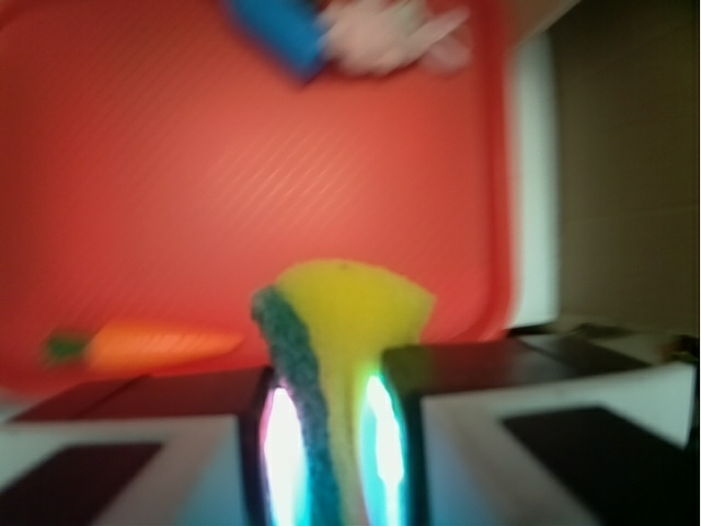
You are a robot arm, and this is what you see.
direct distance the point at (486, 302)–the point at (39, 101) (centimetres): 36.1
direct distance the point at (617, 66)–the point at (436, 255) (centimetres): 17.6
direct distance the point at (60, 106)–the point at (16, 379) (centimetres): 19.5
